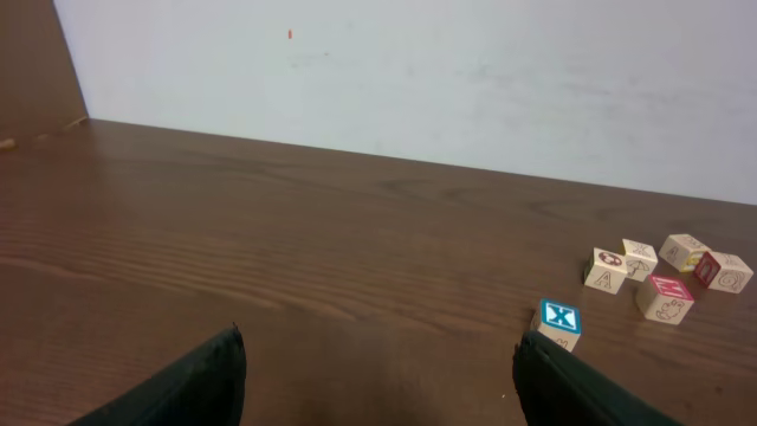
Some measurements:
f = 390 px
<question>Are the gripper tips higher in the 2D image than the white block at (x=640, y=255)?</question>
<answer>no</answer>
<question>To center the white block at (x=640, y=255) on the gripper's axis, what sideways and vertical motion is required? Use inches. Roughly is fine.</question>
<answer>10 right / 5 down</answer>
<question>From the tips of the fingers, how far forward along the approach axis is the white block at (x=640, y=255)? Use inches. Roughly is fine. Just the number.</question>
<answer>10</answer>
